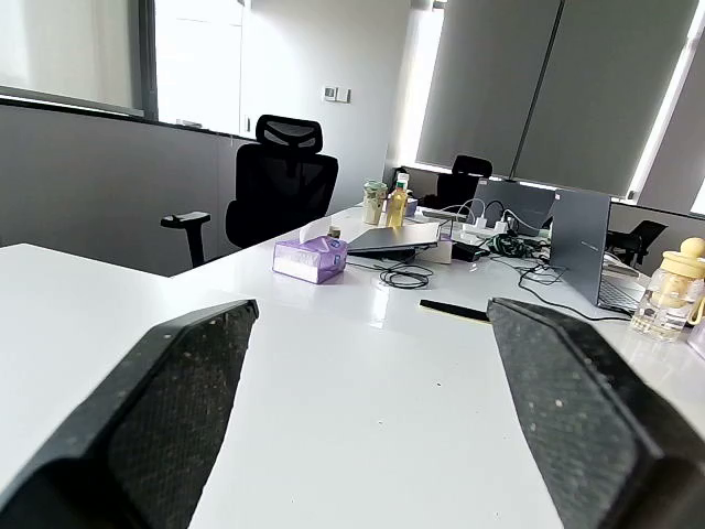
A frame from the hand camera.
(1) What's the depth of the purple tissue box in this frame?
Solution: Roughly 57.6 centimeters.
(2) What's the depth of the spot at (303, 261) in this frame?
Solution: Roughly 58.3 centimeters.
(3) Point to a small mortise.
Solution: Not found.
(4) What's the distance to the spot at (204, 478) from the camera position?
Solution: Roughly 6.9 centimeters.
